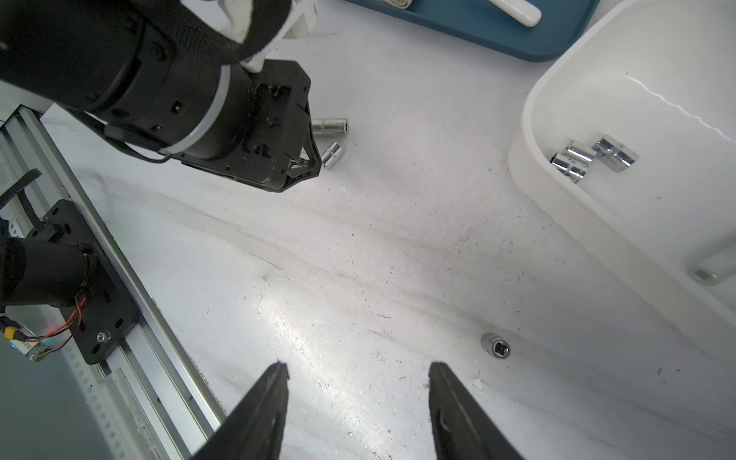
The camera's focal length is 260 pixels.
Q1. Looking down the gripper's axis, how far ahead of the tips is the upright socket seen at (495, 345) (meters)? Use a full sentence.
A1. The gripper's remaining advance to be level with the upright socket seen at (495, 345) is 0.077 m.

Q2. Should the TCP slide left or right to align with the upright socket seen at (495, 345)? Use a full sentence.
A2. Relative to the end effector, the upright socket seen at (495, 345) falls on the right.

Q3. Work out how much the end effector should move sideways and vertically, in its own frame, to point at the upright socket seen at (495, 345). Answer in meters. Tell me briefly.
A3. Shift 0.102 m right and 0.072 m down.

